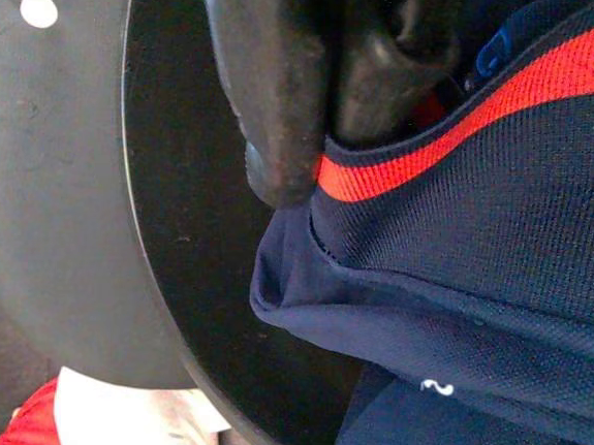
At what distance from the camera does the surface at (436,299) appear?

3 in

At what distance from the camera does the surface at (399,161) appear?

3 in

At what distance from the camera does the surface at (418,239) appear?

3 in

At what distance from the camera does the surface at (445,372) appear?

3 in

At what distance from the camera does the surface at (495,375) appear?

3 in

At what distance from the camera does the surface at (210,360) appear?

8 in

